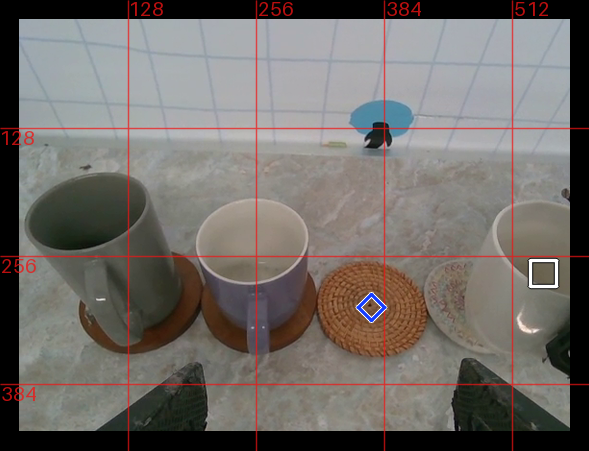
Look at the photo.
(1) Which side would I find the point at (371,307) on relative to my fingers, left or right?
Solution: right
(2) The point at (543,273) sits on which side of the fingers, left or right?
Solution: right
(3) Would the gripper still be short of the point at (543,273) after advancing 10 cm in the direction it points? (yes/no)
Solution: yes
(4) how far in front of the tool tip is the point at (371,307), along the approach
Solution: 23.1 cm
